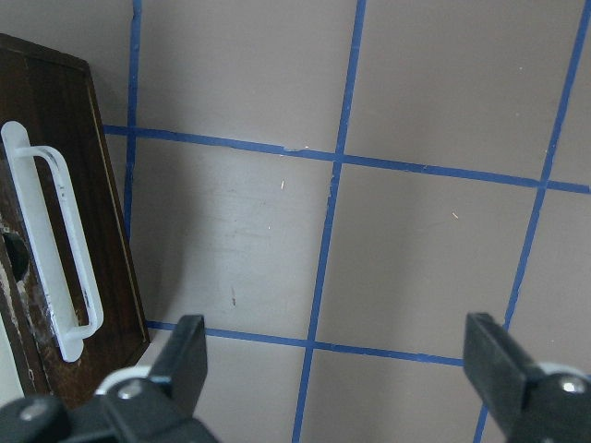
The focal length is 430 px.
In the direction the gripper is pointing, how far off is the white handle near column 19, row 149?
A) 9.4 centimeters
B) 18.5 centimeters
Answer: B) 18.5 centimeters
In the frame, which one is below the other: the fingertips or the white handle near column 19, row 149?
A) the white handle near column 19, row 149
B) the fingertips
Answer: B) the fingertips
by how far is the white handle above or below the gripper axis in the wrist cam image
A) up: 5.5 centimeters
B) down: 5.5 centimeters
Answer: A) up: 5.5 centimeters
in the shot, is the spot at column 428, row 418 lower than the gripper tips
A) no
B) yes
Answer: B) yes
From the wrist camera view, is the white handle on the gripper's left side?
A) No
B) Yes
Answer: B) Yes
